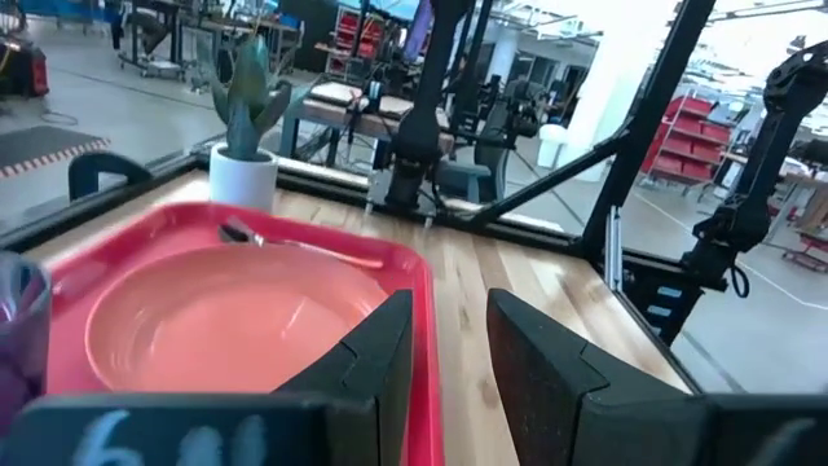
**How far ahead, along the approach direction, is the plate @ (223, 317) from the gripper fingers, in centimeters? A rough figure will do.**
That'd be 25 cm.

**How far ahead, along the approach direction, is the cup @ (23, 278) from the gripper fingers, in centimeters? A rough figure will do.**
That'd be 10 cm.

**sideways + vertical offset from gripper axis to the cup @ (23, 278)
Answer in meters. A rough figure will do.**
In gripper coordinates, pointing the fingers straight at the cup @ (23, 278) calls for a shift of 0.22 m to the left and 0.04 m down.

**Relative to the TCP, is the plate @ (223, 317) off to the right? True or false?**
False

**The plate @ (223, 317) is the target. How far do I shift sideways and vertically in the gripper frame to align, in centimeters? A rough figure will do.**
Move 20 cm to the left and 15 cm down.

